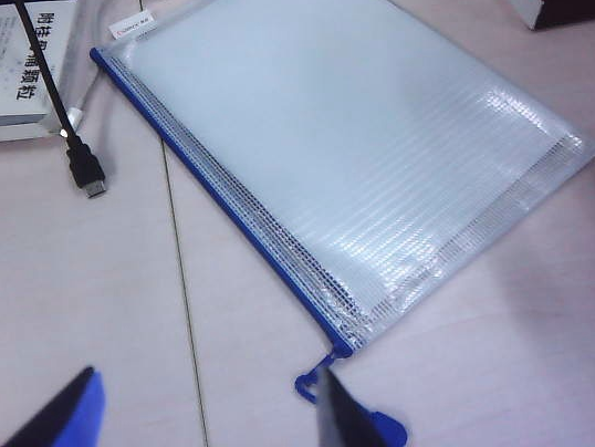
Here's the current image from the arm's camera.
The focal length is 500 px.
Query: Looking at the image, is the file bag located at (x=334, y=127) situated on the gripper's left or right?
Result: right
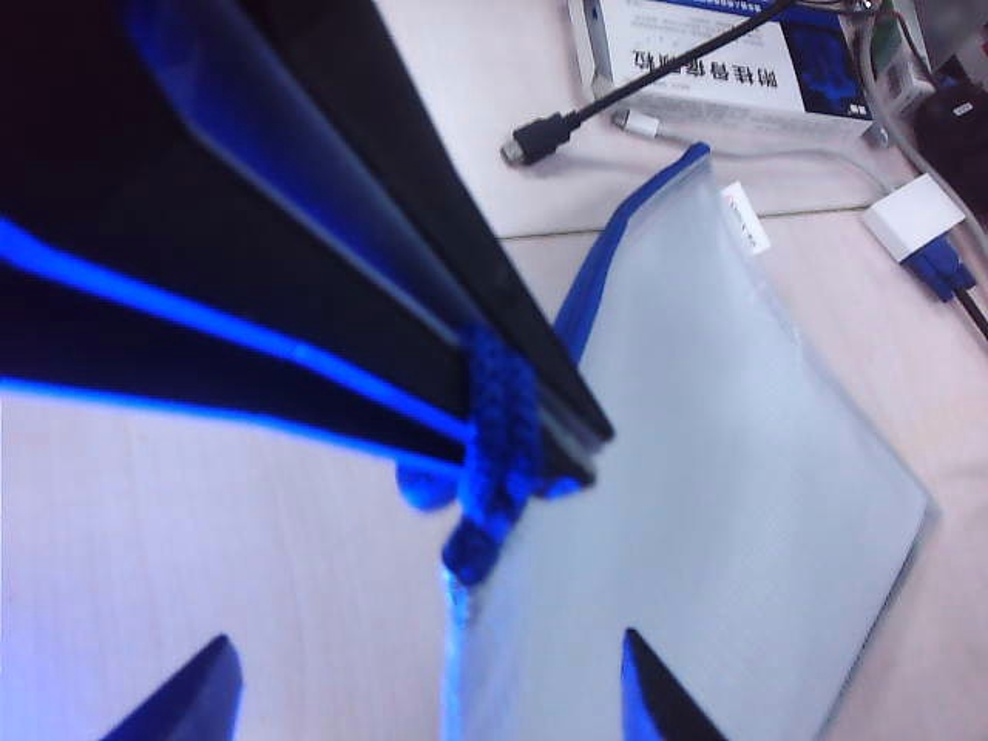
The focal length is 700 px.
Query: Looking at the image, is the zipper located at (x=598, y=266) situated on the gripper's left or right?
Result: right
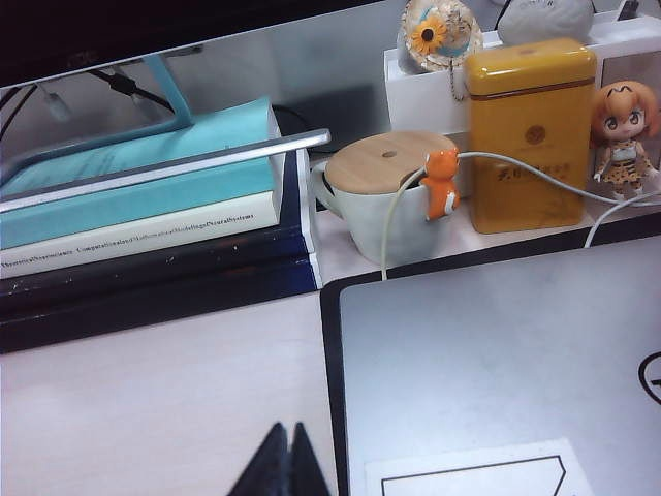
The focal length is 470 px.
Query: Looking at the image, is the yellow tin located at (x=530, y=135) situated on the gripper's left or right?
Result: right
